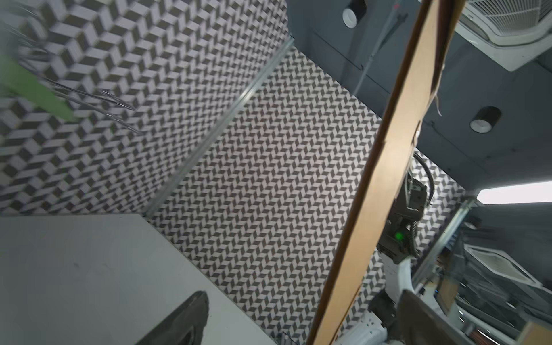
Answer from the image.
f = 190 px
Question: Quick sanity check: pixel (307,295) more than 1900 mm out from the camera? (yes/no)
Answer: No.

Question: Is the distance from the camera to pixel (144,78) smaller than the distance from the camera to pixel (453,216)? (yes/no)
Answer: Yes.

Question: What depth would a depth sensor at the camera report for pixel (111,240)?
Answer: 557 mm.

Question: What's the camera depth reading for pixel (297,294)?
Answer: 759 mm.

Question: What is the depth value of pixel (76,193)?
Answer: 514 mm.

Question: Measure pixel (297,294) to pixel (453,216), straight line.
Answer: 706 mm.

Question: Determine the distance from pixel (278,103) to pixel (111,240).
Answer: 733 mm.

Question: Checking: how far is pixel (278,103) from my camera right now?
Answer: 843 mm.

